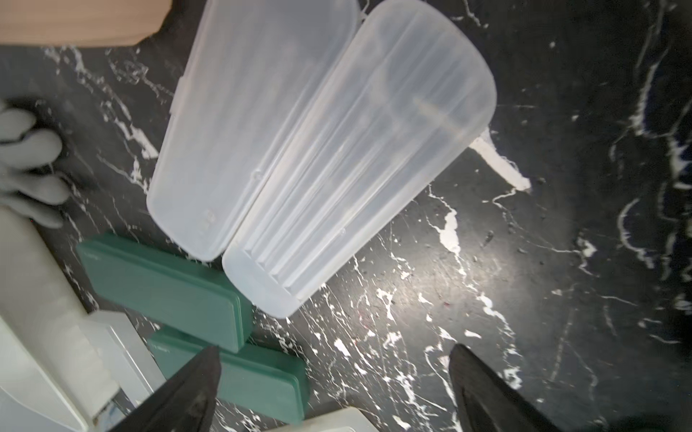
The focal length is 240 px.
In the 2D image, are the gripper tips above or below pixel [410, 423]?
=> above
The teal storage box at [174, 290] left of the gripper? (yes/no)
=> yes
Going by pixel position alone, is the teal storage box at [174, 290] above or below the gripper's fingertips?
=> above
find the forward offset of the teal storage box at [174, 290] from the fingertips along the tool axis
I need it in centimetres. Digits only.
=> 11.0
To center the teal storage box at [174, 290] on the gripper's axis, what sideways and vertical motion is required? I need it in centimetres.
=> 15.1 left and 6.8 down
